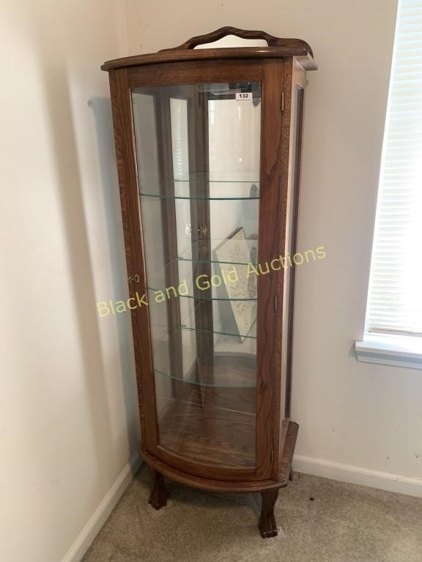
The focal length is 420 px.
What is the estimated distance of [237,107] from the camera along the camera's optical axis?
1.24 meters

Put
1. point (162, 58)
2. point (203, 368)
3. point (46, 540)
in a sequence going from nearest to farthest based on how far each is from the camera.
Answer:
1. point (162, 58)
2. point (46, 540)
3. point (203, 368)

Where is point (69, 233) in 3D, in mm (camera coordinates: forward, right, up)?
(1337, -452, 151)

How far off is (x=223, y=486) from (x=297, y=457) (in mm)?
504

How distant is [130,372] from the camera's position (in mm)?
1807

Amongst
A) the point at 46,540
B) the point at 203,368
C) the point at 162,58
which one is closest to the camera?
the point at 162,58

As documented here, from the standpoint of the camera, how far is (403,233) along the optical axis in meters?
1.51

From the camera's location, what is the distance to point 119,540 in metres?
1.58

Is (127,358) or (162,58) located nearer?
(162,58)

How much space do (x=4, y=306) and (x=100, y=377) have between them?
58cm

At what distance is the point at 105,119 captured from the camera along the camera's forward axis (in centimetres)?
149

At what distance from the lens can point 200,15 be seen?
1.47 m

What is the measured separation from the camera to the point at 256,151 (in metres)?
1.22

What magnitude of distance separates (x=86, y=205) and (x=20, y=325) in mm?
467

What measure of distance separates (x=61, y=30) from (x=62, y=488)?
144 cm

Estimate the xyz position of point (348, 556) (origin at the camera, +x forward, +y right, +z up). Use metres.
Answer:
(1.50, 0.49, -0.99)

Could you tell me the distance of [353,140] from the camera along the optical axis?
143 cm

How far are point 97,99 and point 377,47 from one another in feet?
3.04

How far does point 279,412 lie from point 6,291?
93cm

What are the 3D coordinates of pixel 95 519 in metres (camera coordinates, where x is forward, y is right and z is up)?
(1.60, -0.44, -0.91)

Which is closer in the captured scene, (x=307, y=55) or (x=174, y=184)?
(x=307, y=55)

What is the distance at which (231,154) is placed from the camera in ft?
4.41
